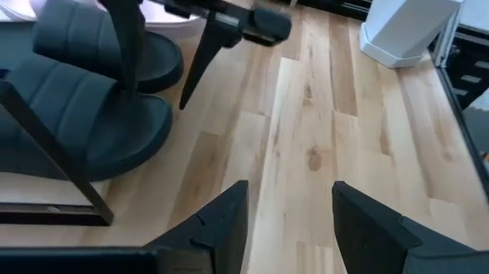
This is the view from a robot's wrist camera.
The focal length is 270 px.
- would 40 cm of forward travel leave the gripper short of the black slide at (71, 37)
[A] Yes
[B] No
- B
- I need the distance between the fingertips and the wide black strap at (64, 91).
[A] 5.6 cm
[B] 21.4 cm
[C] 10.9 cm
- B
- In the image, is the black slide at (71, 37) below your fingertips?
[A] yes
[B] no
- B
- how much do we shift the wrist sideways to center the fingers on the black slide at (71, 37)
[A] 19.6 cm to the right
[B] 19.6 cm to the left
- B
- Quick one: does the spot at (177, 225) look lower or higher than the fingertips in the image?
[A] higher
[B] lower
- B
